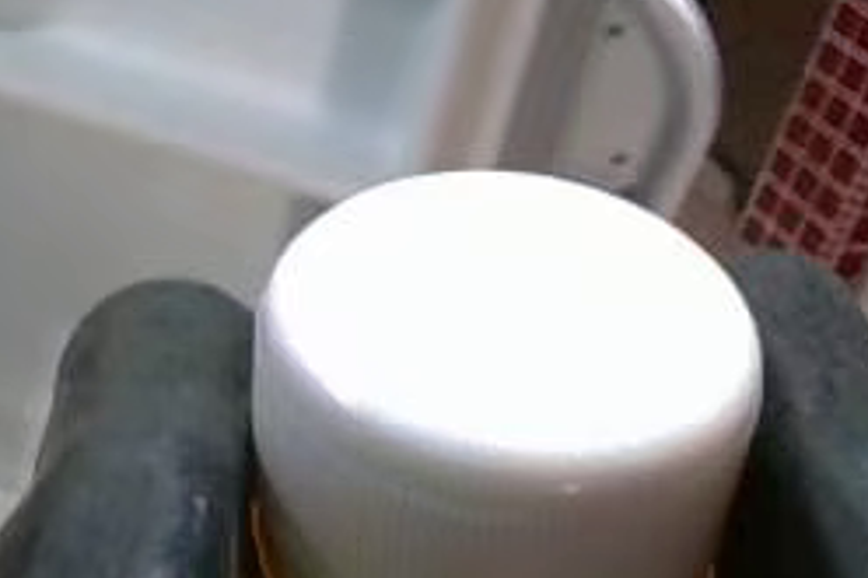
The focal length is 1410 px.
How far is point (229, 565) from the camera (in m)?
0.07
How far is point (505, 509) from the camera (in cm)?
7.1
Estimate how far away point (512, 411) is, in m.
0.07
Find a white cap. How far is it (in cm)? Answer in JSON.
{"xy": [509, 373], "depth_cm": 7.4}
